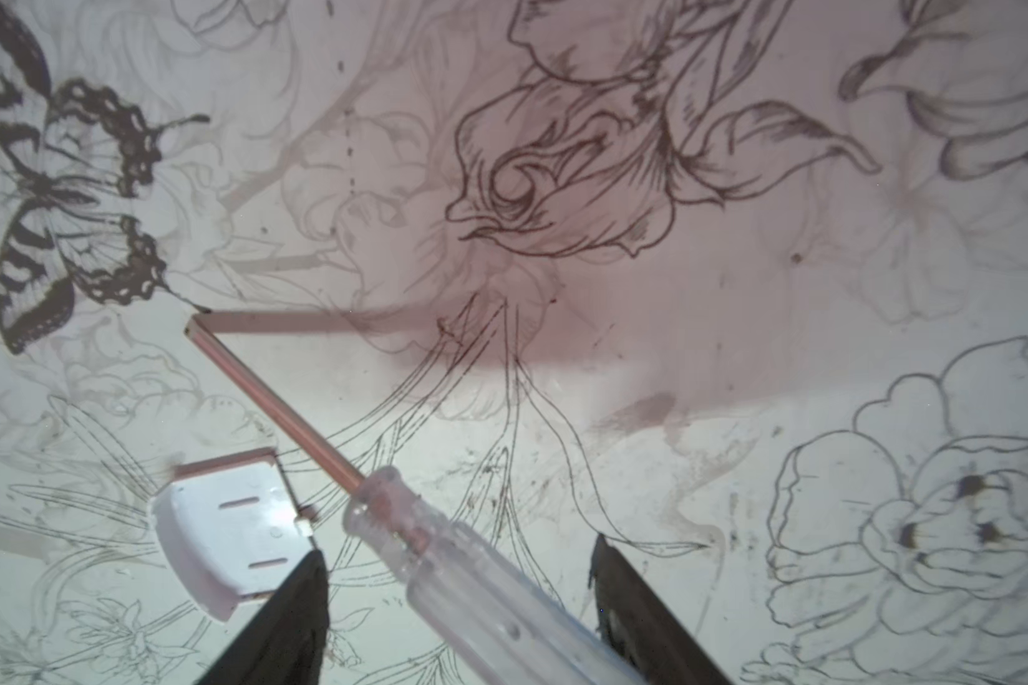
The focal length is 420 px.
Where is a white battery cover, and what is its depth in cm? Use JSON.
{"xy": [234, 526], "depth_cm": 13.6}
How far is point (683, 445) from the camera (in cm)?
11.6
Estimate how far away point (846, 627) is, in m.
0.131
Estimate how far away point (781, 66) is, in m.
0.088
